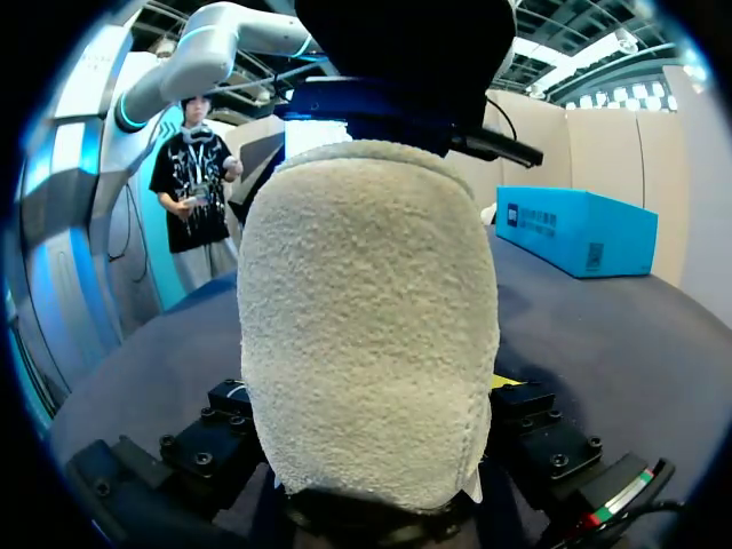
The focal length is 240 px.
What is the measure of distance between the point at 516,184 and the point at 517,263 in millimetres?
1801

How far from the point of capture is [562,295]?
0.820 ft

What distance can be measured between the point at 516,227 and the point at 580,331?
389mm

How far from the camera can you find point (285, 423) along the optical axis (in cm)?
4.7

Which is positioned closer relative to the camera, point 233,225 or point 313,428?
point 313,428

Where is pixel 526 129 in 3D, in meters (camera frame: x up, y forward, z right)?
(1.325, 1.513, 1.262)

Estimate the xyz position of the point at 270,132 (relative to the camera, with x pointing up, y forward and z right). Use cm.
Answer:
(155.1, 195.4, -115.9)

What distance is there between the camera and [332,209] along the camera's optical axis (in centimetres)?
5.0

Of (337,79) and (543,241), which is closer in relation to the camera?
(337,79)

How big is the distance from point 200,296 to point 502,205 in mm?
696

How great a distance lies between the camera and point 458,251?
53 millimetres

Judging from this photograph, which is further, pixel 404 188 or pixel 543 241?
pixel 543 241

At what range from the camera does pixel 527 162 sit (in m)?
0.093

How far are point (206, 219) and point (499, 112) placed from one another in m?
2.269

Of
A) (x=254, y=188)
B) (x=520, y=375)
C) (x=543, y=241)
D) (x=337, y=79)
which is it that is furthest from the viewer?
(x=254, y=188)

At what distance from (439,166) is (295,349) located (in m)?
0.056

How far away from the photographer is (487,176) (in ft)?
5.675

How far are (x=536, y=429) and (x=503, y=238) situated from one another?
0.614m

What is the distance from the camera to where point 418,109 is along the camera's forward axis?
8.3 cm

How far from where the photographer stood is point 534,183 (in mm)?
1680

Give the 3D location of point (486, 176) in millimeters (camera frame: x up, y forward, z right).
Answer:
(870, 1733, 867)

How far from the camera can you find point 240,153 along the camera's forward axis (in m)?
2.006

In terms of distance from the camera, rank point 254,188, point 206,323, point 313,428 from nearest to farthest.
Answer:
point 313,428 → point 206,323 → point 254,188
